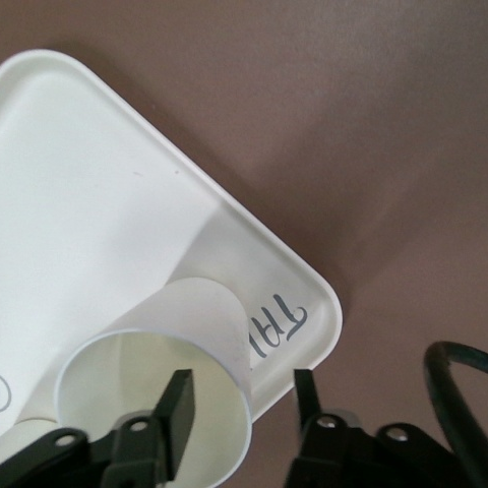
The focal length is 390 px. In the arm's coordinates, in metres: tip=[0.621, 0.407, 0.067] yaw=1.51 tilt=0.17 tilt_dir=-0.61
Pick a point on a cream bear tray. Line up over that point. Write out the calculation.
Cream bear tray: at (74, 210)
Spot straight below the gripper: (248, 358)
Error right in the image ≈ -0.099 m
Error up in the image ≈ 0.064 m
Image right, in the arm's axes = (cos(yaw), sin(yaw)) = (cos(1.51), sin(1.51)) = (0.061, 0.998)
Image up, in the arm's axes = (-sin(yaw), cos(yaw)) = (-0.998, 0.061)
Move = error right · image right + error up · image up = -0.099 · (0.061, 0.998) + 0.064 · (-0.998, 0.061) = (-0.070, -0.095) m
New position = tip + move = (0.621, 0.407) + (-0.070, -0.095) = (0.551, 0.312) m
Distance to move = √((-0.070)² + (-0.095)²) = 0.118 m
Lined up to begin with (within 0.02 m)? 0.118 ≥ 0.02, so no
